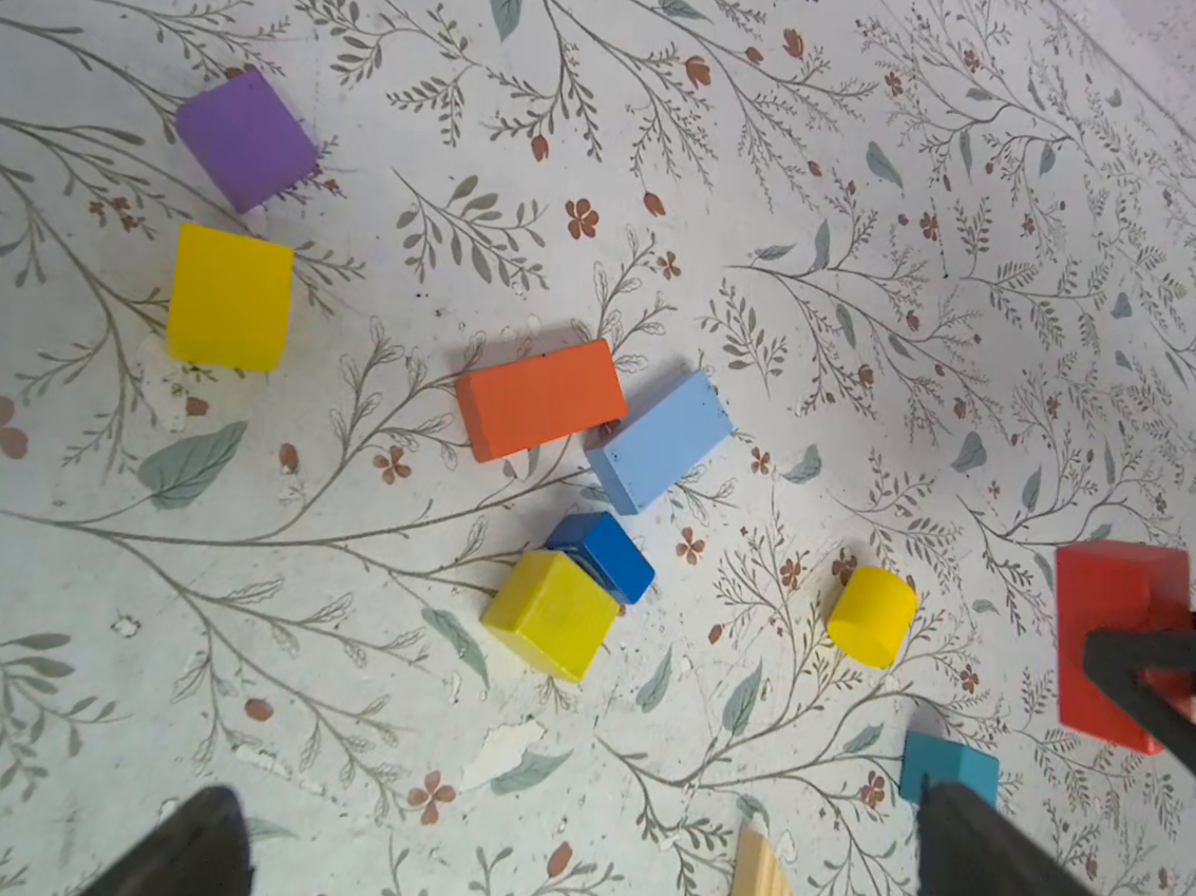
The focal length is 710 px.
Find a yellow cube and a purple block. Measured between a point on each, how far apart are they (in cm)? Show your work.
Yellow cube: pixel (231, 279), depth ≈ 20.0 cm
Purple block: pixel (245, 138), depth ≈ 22.1 cm
Gap across the image ≈ 4.5 cm
Depth gap = 22.1 − 20.0 = 2.1 cm
Total distance = √(gap across the image² + depth gap²) = √(4.5² + 2.1²) = 5.0 cm
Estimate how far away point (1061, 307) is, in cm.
47.7
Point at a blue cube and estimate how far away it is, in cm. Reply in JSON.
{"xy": [935, 758], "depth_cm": 32.9}
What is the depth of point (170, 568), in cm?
20.9
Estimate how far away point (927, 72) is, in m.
0.438
